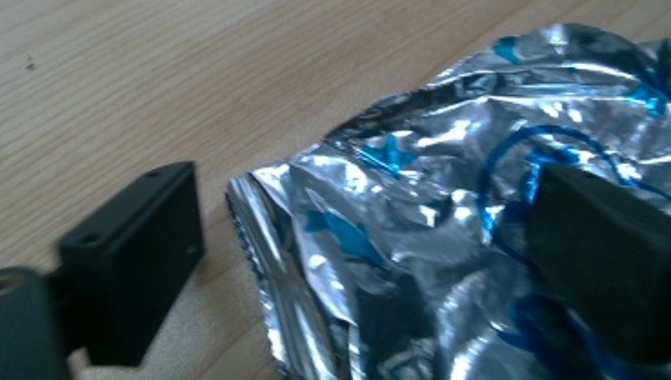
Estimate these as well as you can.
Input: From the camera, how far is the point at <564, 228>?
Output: Approximately 7.9 cm.
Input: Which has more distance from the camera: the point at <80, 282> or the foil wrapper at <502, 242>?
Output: The foil wrapper at <502, 242>.
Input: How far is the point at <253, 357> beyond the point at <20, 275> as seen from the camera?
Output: Approximately 3.6 cm.
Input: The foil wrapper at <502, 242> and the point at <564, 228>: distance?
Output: Approximately 1.3 cm.
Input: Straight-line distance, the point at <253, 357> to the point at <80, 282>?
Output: Approximately 4.8 cm.
